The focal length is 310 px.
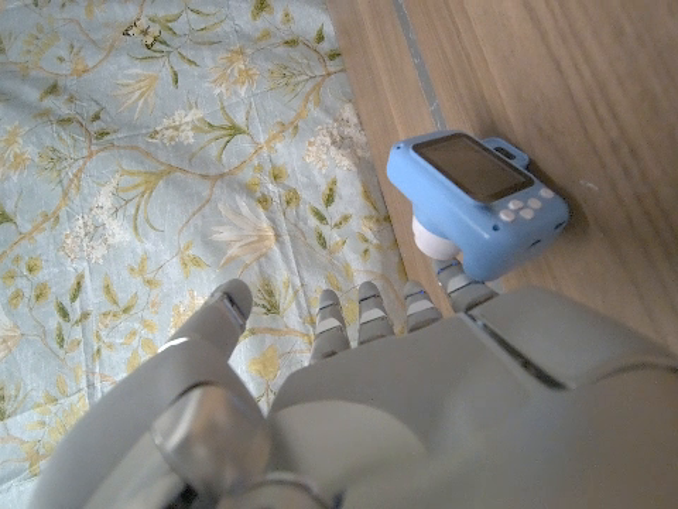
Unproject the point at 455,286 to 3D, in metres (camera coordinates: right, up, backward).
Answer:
(0.049, -0.013, -0.134)

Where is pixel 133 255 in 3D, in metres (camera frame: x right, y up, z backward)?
(-0.321, -0.001, -0.483)

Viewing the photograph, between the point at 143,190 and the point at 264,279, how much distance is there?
9.96 inches

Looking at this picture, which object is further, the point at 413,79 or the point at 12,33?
the point at 12,33

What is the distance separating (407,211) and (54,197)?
587 mm

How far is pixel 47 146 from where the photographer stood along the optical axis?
1.806 ft

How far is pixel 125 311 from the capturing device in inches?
18.36

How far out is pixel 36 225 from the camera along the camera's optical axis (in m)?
0.52

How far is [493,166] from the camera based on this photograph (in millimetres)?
151

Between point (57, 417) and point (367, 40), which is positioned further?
point (57, 417)

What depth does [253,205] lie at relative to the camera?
49.7 centimetres

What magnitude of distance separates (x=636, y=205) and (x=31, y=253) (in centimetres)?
73.2

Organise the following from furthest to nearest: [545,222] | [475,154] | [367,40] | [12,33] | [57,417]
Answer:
[12,33], [57,417], [367,40], [475,154], [545,222]

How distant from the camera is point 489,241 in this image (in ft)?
0.42

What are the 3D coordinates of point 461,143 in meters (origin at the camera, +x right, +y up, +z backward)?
(0.061, 0.051, -0.160)

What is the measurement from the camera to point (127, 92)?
1.916 feet

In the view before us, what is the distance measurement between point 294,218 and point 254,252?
0.08 m

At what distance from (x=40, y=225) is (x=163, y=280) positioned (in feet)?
0.85

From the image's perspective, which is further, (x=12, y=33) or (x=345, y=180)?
(x=12, y=33)

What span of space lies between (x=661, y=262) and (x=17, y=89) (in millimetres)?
929

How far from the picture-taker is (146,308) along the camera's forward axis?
461 mm

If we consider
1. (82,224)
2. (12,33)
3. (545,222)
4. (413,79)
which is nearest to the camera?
(545,222)

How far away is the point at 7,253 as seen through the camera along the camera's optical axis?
51.4cm
